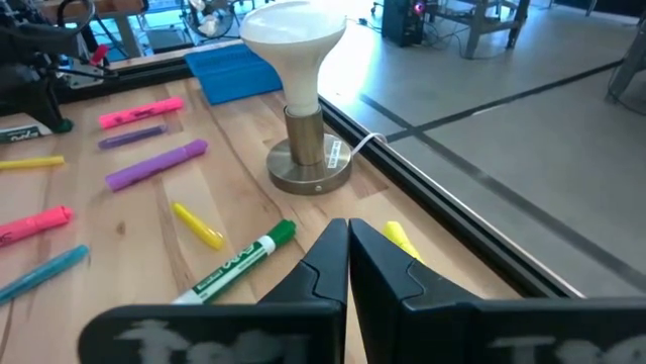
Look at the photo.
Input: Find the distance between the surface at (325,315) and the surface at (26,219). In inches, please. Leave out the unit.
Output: 16.0
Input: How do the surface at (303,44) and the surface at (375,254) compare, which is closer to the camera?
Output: surface at (375,254)
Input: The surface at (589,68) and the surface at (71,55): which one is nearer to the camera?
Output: surface at (71,55)
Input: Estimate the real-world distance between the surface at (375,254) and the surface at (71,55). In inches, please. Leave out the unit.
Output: 21.2
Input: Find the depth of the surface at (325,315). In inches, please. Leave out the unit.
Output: 1.4
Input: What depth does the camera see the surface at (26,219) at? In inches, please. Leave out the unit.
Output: 12.5
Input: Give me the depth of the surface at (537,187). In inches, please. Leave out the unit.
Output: 65.0
